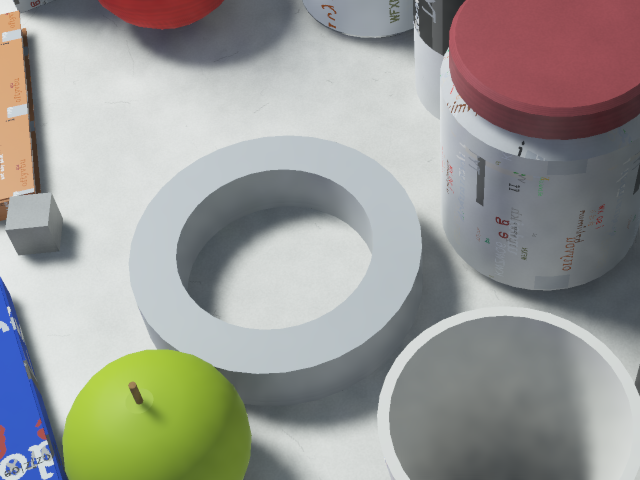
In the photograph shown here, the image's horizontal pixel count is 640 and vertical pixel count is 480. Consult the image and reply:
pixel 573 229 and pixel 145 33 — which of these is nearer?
pixel 573 229

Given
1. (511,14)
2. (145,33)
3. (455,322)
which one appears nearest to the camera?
(455,322)

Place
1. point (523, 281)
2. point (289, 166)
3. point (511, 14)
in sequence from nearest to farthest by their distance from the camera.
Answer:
point (511, 14)
point (523, 281)
point (289, 166)

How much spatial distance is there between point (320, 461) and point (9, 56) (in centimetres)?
25.2

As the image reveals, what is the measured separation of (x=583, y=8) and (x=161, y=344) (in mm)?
192

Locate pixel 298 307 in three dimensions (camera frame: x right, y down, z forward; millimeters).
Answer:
(-8, 26, 438)

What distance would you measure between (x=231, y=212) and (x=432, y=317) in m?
0.10

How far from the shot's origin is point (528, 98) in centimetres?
35.7

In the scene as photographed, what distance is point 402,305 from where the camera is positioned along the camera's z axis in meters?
0.41

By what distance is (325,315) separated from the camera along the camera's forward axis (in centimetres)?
40.6

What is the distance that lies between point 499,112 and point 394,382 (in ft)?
0.37

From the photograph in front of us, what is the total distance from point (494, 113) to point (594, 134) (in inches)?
1.29

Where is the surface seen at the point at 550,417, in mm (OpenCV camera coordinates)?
(68, 52, 328)

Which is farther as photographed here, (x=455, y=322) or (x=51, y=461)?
(x=51, y=461)

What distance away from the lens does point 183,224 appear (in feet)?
1.44

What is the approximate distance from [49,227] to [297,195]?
10.2 centimetres

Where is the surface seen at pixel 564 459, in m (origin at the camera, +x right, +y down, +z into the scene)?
(0.073, 0.066, 0.336)

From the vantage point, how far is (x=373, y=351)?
16.05 inches

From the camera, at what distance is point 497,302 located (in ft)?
1.42

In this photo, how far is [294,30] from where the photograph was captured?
1.751ft

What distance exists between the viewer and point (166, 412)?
0.35 m

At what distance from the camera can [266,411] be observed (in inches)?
16.23

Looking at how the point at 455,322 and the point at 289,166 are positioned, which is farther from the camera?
the point at 289,166
